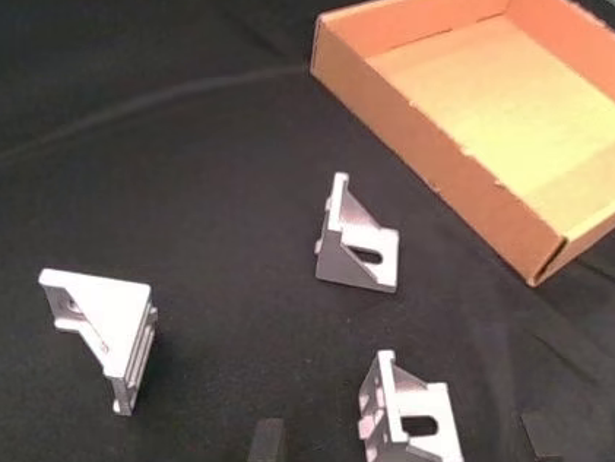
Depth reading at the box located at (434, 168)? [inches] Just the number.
12.6
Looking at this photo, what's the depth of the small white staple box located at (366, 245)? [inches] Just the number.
no small white staple box in this image
